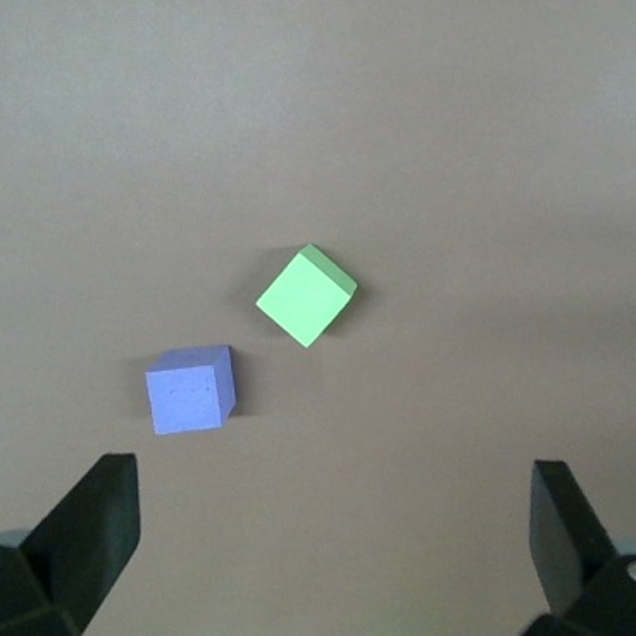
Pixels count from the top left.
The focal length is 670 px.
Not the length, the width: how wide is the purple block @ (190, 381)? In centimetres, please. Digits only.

7.7

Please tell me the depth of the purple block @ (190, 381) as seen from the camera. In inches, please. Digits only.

23.3

